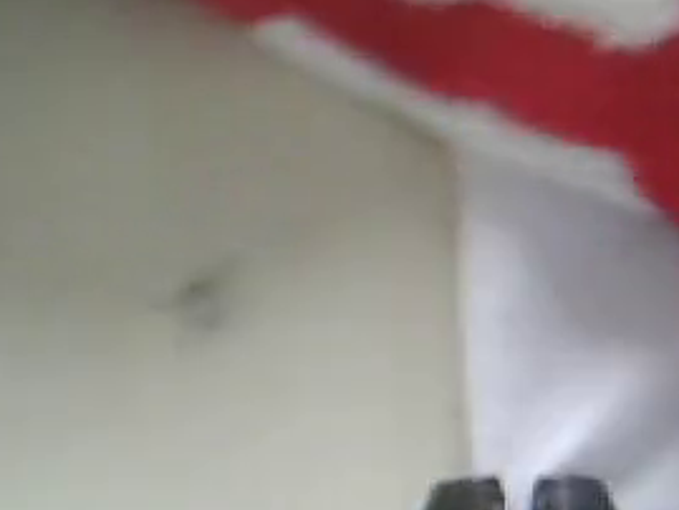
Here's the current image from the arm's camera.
Distance between pixel (339, 402) and pixel (127, 99) please
Measure in centimeters. Roughly is fine. Say it as you would aloud.
Answer: five centimetres
Distance between pixel (8, 225) and pixel (56, 445) please
Measure in centimeters. Roughly is fine. Say it as you would aloud.
Answer: three centimetres
Distance between pixel (215, 172) and pixel (193, 448) please
Measure in centimeters. Roughly is fine. Say it as you would aloud.
Answer: three centimetres
Camera-to-pixel (193, 448) range, in centimeters? Roughly is fine. Say it as you would aloud.
Answer: fifteen centimetres
Distance of pixel (339, 402) from the lens, in centimeters? Roughly is fine. Say it as you would aloud.
Answer: fourteen centimetres
For this image, determine the depth of pixel (56, 445). Measure in centimeters. Roughly is fine. Say it as you would aloud.
Answer: fifteen centimetres
